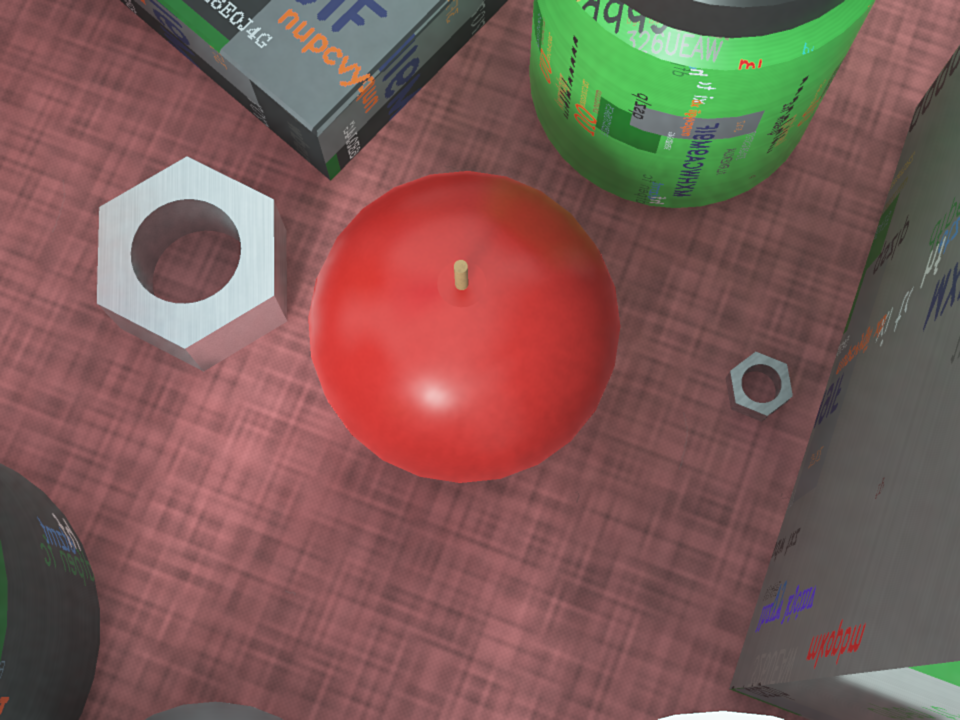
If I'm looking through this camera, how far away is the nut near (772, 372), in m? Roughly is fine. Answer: The nut near (772, 372) sits about 0.31 m away.
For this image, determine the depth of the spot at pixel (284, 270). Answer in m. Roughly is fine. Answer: Roughly 0.32 m.
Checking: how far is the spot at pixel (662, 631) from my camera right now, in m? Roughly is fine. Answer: 0.30 m.
